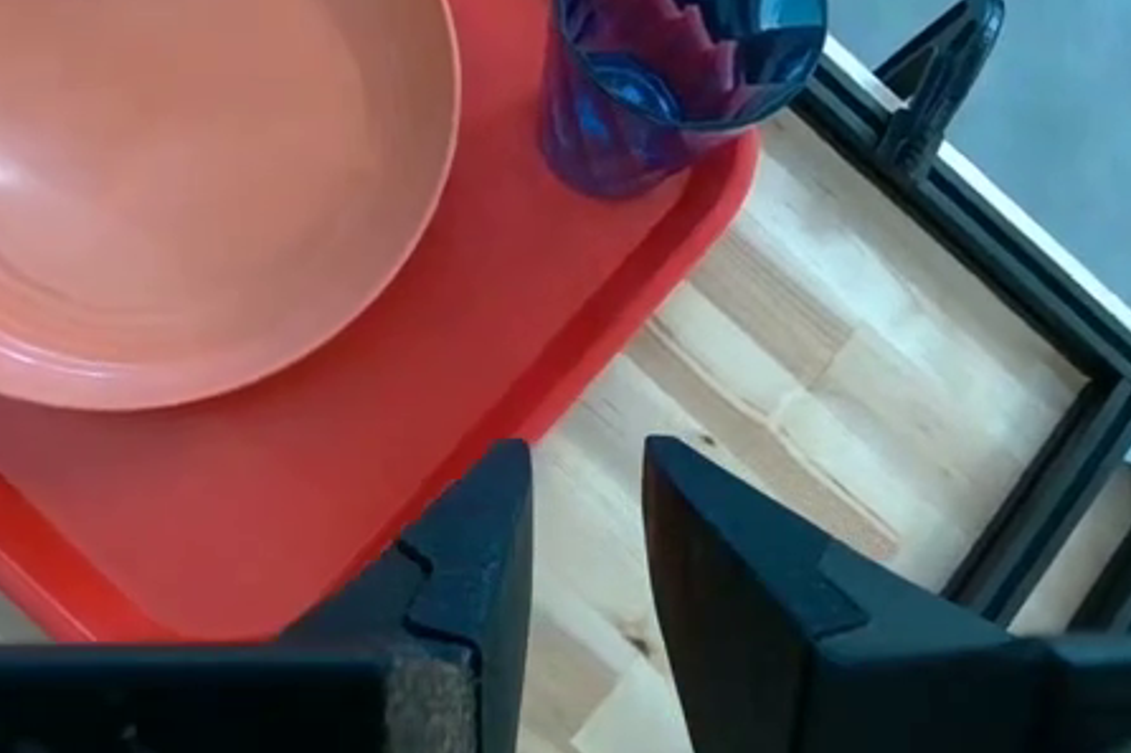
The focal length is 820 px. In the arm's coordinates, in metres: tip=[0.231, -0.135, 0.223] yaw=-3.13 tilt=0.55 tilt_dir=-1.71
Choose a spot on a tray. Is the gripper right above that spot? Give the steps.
Tray: pixel (173, 521)
Spot straight below the gripper: (490, 475)
Error right in the image ≈ -0.124 m
Error up in the image ≈ -0.019 m
Image right, in the arm's axes = (cos(yaw), sin(yaw)) = (cos(-3.13), sin(-3.13)) = (-1.000, -0.012)
Image up, in the arm's axes = (-sin(yaw), cos(yaw)) = (0.012, -1.000)
Move = error right · image right + error up · image up = -0.124 · (-1.000, -0.012) + (-0.019) · (0.012, -1.000) = (0.124, 0.020) m
New position = tip + move = (0.231, -0.135) + (0.124, 0.020) = (0.355, -0.115) m
Distance to move = √(0.124² + 0.020²) = 0.126 m
Lined up (within 0.02 m)? 0.126 ≥ 0.02, so no
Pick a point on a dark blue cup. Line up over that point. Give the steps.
Dark blue cup: pixel (691, 1)
Spot straight below the gripper: (490, 475)
Error right in the image ≈ 0.068 m
Error up in the image ≈ 0.171 m
Image right, in the arm's axes = (cos(yaw), sin(yaw)) = (cos(-3.13), sin(-3.13)) = (-1.000, -0.012)
Image up, in the arm's axes = (-sin(yaw), cos(yaw)) = (0.012, -1.000)
Move = error right · image right + error up · image up = 0.068 · (-1.000, -0.012) + 0.171 · (0.012, -1.000) = (-0.066, -0.172) m
New position = tip + move = (0.231, -0.135) + (-0.066, -0.172) = (0.165, -0.307) m
Distance to move = √((-0.066)² + (-0.172)²) = 0.184 m
Lined up already (within 0.02 m)? 0.184 ≥ 0.02, so no
